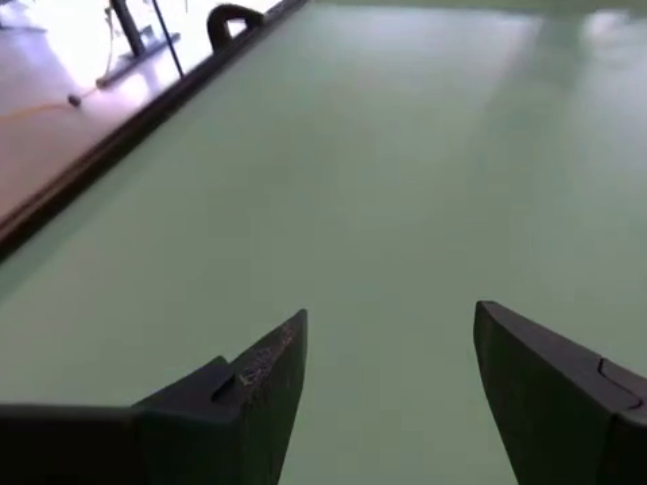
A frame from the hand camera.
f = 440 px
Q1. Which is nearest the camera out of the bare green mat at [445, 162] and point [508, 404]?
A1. point [508, 404]

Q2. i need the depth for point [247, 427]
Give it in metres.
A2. about 0.063m

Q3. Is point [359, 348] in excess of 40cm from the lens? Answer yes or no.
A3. no

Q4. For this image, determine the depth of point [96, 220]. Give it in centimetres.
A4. about 33.6cm

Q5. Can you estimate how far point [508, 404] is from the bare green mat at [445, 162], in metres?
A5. about 0.276m

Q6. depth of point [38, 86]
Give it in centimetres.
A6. about 238.3cm

